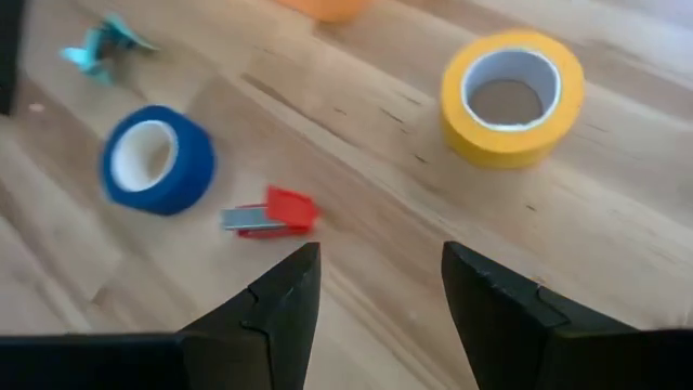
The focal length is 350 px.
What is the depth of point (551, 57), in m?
0.156
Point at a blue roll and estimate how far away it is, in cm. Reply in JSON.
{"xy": [155, 131], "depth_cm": 21.6}
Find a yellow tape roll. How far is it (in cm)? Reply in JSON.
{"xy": [518, 55], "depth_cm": 16.4}
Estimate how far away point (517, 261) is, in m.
0.164
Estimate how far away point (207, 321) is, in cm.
6.1
